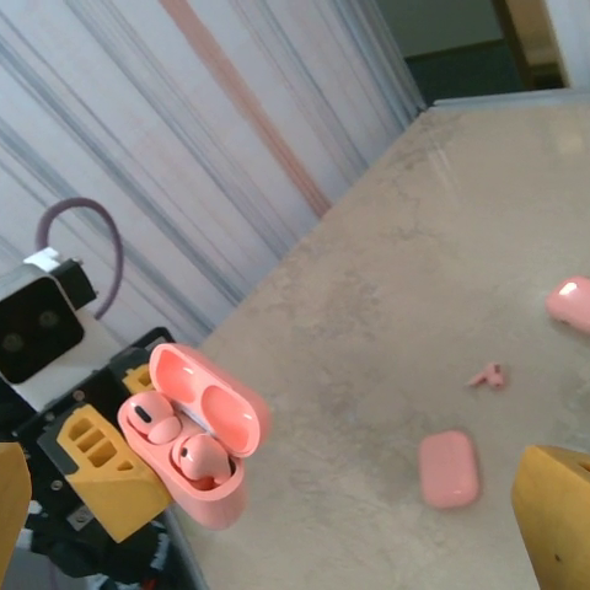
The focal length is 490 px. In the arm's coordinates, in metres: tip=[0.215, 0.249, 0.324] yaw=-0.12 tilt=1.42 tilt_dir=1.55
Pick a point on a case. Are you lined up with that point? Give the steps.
Case: pixel (197, 486)
Spot straight below the gripper: below the picture
Gap right in the picture ≈ -0.059 m
Gap up in the picture ≈ 0.037 m
Picture right, in the arm's axes = (cos(yaw), sin(yaw)) = (cos(-0.12), sin(-0.12)) = (0.993, -0.120)
Picture up, in the arm's axes = (-sin(yaw), cos(yaw)) = (0.120, 0.993)
Move = gap right × picture right + gap up × picture up = -0.059 × (0.993, -0.120) + 0.037 × (0.120, 0.993) = (-0.054, 0.044) m
Target = tip + move = (0.215, 0.249) + (-0.054, 0.044) = (0.161, 0.293) m
Distance to move = √((-0.054)² + 0.044²) = 0.070 m
Lined up (within 0.02 m)? 0.070 ≥ 0.02, so no
